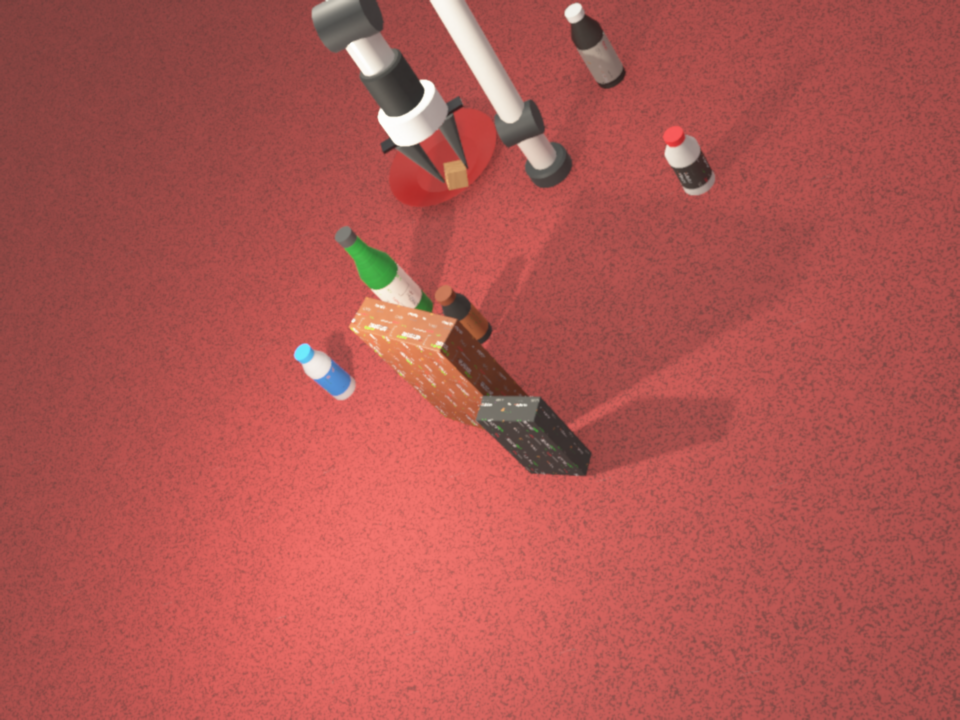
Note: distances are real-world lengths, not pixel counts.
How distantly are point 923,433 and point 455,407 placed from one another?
0.663 meters

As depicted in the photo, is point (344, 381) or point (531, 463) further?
point (344, 381)

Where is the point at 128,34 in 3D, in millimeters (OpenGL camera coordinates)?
(-911, 844, -3050)

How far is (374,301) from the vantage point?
165.7cm

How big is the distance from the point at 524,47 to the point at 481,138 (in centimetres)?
22.5

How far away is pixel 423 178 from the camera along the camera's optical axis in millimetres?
2177

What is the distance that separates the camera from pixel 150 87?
9.358 ft

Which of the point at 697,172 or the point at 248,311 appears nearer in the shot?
the point at 697,172

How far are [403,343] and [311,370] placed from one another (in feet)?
1.217

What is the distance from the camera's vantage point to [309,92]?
2.510 metres

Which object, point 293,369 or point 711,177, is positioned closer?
point 711,177

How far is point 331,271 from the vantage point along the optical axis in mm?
2175

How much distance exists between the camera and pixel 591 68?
2.032 meters

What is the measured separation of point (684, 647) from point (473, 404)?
18.05 inches

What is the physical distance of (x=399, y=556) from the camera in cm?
176.3

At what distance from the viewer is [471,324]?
1862 millimetres

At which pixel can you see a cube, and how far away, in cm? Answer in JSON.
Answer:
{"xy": [455, 174], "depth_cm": 156.4}

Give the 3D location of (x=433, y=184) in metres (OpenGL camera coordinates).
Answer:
(-0.085, 0.321, -2.154)
